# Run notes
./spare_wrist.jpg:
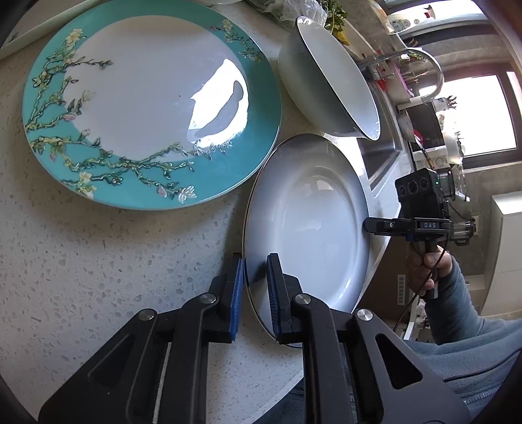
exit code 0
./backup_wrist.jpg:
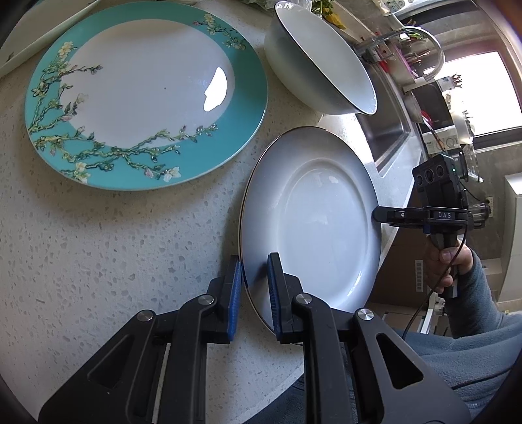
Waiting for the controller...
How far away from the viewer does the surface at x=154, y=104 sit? roughly 110 mm
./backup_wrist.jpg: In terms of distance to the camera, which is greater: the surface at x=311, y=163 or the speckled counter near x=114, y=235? the surface at x=311, y=163
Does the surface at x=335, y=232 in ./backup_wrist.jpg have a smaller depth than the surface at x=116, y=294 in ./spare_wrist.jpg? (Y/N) N
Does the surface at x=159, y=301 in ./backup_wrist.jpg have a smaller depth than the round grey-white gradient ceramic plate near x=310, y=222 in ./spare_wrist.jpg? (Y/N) Y
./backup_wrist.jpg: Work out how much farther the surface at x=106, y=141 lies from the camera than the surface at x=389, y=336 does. roughly 43 mm
